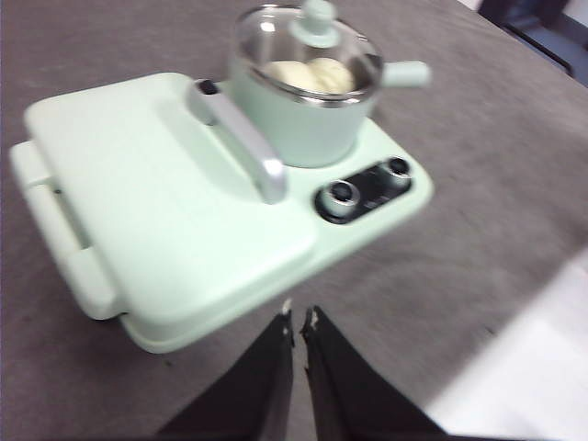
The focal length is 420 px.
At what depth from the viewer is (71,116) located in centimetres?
37.5

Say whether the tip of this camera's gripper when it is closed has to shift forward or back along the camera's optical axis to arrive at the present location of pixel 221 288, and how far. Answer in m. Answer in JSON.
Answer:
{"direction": "forward", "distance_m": 0.185}

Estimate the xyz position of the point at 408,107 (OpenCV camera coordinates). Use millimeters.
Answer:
(166, -177, 649)

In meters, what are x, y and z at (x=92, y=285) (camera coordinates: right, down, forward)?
(-0.148, 0.046, 0.298)

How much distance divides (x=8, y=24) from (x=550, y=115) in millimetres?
849

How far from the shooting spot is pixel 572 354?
1.439 ft

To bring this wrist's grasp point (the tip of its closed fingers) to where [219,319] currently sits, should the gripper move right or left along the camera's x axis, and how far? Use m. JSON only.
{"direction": "left", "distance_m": 0.065}

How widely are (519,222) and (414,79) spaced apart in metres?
0.23

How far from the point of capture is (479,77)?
0.75 metres

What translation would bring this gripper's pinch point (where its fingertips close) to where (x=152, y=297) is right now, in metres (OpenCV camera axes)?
(-0.105, 0.024, 0.169)

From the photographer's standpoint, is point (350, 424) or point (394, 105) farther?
point (394, 105)

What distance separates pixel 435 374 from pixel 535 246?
0.786 feet

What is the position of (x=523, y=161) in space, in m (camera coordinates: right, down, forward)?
(0.332, -0.089, 0.627)

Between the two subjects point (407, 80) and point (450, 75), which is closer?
point (407, 80)

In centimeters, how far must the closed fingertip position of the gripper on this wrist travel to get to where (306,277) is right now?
26.3

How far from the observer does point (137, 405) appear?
0.33 metres

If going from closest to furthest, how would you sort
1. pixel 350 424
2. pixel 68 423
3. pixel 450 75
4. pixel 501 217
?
1. pixel 350 424
2. pixel 68 423
3. pixel 501 217
4. pixel 450 75

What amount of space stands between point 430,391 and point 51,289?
1.149 feet

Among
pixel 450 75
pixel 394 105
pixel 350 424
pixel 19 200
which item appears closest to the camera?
pixel 350 424

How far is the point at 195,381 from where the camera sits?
1.137 ft

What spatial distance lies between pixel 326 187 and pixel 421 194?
0.379ft

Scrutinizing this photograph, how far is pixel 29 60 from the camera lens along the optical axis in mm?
531

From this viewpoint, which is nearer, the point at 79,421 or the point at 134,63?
the point at 79,421

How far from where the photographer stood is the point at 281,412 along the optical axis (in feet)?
0.33

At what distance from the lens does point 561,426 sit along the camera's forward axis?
38.7cm

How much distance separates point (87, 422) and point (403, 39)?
75.5 centimetres

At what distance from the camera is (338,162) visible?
45.6 centimetres
